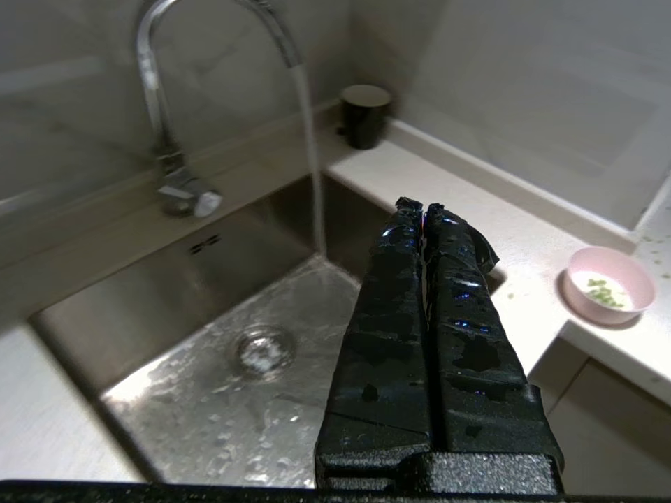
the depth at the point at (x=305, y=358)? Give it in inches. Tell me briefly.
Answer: The point at (x=305, y=358) sits 30.8 in from the camera.
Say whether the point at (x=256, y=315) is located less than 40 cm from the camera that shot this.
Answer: No.
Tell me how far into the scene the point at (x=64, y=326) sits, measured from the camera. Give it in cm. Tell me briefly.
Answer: In this image, the depth of the point at (x=64, y=326) is roughly 61.1 cm.
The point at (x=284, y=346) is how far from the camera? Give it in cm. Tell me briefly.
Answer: The point at (x=284, y=346) has a depth from the camera of 79.6 cm.
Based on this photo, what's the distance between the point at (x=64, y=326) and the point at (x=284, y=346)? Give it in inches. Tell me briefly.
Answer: From the point at (x=64, y=326) to the point at (x=284, y=346) it is 12.8 in.
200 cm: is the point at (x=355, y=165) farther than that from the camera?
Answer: No.
